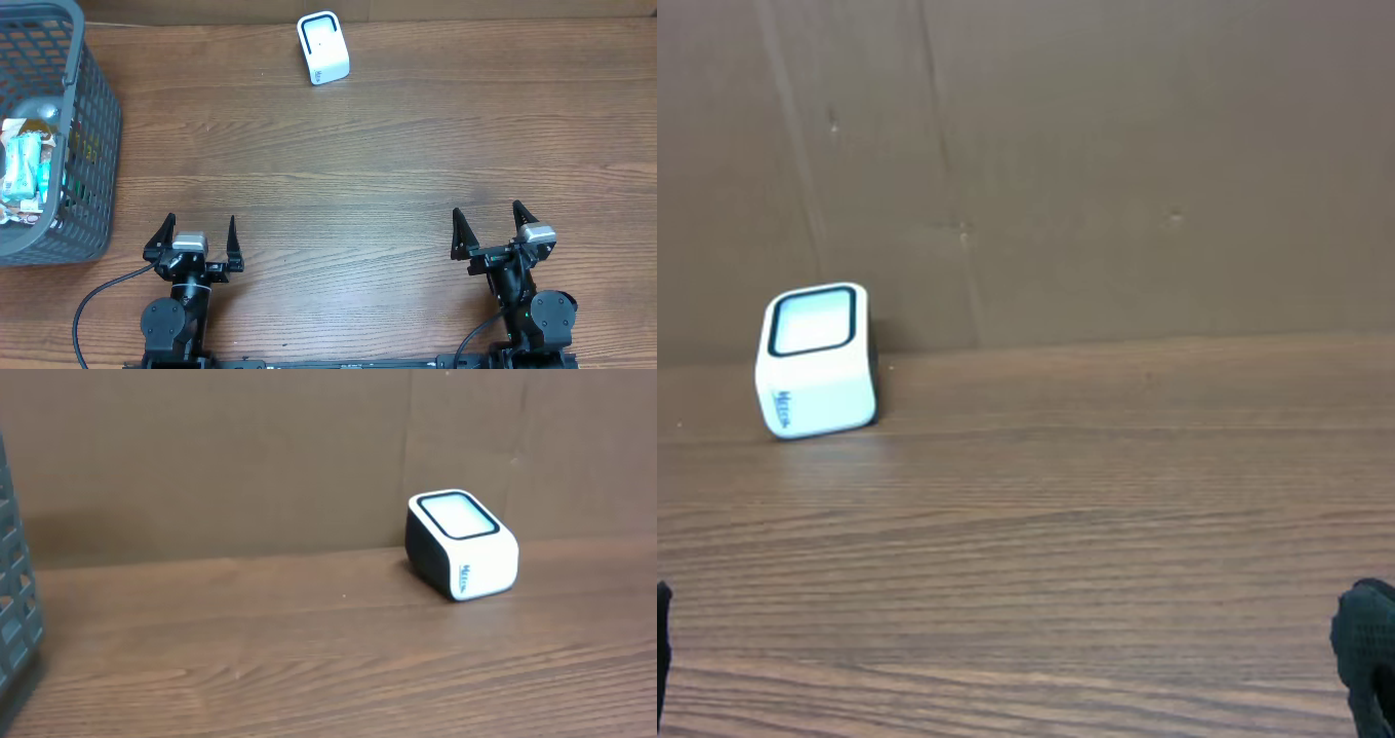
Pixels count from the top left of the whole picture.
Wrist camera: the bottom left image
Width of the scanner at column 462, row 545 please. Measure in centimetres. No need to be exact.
~12 cm
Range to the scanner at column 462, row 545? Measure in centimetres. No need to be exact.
~46 cm
